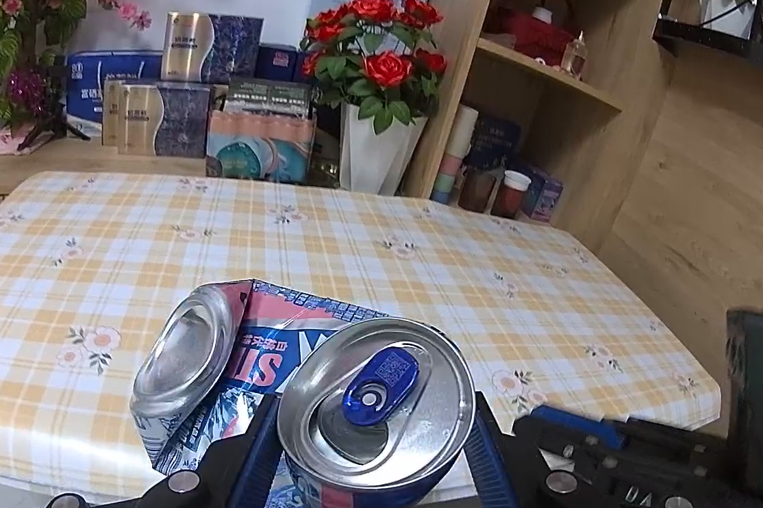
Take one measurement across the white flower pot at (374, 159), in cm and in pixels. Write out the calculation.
Actual size ≈ 14.0 cm
Edge pixels: (341, 146), (410, 158)
Size in pixels = sqrt((410 - 341)^2 + (158 - 146)^2) = 70 px
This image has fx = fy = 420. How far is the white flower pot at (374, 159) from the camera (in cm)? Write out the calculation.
Distance from the camera = focal length * actual size / size in pixels = 420 * 14.0 / 70 = 84.0 cm
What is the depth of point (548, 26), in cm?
82.2
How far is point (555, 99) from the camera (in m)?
1.009
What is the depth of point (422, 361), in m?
0.118
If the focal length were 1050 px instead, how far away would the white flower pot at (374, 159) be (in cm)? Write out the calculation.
Distance from the camera = focal length * actual size / size in pixels = 1050 * 14.0 / 70 = 210.0 cm
